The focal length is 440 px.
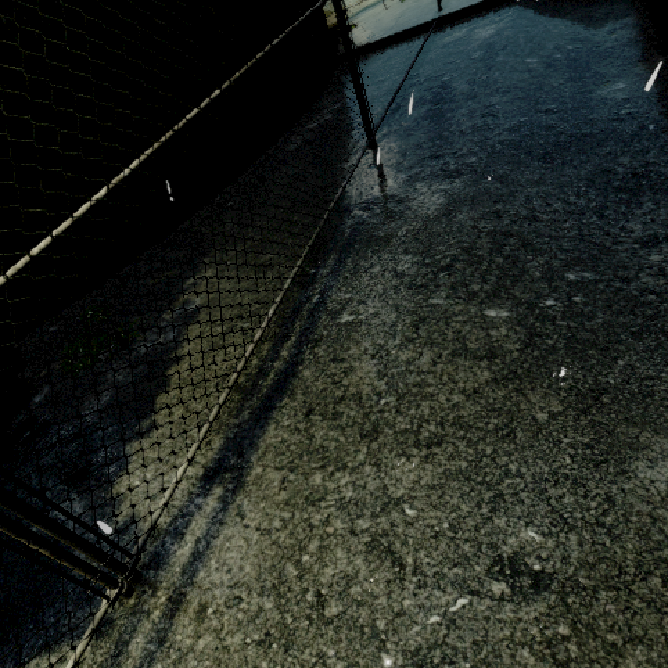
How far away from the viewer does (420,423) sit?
7.88 feet

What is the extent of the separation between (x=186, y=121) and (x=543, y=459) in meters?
2.67

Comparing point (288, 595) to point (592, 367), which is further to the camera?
point (592, 367)

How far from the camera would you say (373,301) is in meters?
3.33

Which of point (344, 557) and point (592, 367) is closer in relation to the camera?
point (344, 557)

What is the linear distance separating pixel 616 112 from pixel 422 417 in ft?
13.1

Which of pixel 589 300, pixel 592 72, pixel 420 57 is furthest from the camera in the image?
pixel 420 57

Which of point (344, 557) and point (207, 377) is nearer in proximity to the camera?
point (344, 557)

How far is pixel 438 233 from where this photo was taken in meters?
3.71

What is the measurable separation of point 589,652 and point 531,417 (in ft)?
3.41

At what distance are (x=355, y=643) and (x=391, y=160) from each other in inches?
182

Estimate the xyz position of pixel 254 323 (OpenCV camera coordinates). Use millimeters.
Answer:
(-663, -75, 3616)

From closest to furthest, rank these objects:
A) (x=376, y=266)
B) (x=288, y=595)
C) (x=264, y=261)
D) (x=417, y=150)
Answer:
(x=288, y=595)
(x=376, y=266)
(x=264, y=261)
(x=417, y=150)

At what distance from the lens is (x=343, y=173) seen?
207 inches

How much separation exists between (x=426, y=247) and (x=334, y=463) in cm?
199

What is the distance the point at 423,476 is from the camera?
2176mm

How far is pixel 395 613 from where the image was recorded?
1749mm

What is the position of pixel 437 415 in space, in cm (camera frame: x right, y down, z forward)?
(55, 45, 243)

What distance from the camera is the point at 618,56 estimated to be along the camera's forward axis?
5.83m

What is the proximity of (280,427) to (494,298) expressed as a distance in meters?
1.64

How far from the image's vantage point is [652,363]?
8.24ft

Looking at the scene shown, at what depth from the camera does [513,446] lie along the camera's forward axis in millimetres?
2228

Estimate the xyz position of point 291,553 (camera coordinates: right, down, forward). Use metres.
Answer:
(-0.21, 1.07, 2.05)
